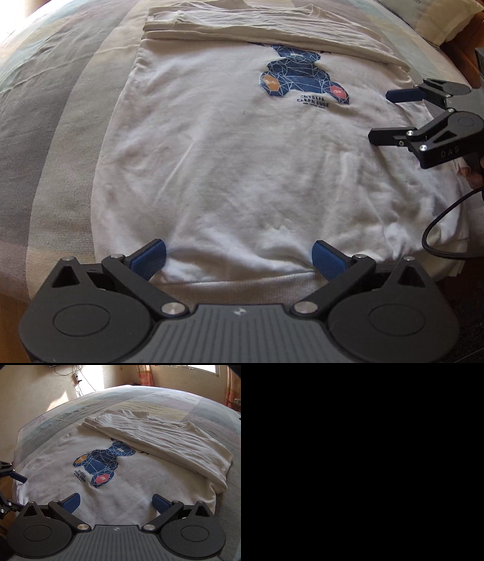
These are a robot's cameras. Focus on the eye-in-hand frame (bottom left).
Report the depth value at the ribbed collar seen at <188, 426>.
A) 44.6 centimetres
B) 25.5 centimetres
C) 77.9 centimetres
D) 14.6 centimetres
B

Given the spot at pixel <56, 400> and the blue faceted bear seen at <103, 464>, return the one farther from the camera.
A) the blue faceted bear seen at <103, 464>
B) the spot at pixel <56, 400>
B

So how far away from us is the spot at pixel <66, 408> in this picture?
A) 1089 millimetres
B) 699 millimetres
B

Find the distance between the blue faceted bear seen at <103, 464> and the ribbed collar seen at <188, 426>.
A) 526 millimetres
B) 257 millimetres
B

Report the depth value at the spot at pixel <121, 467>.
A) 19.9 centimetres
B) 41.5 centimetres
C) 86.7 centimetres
A

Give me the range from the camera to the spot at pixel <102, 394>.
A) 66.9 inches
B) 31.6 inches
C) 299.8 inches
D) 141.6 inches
B

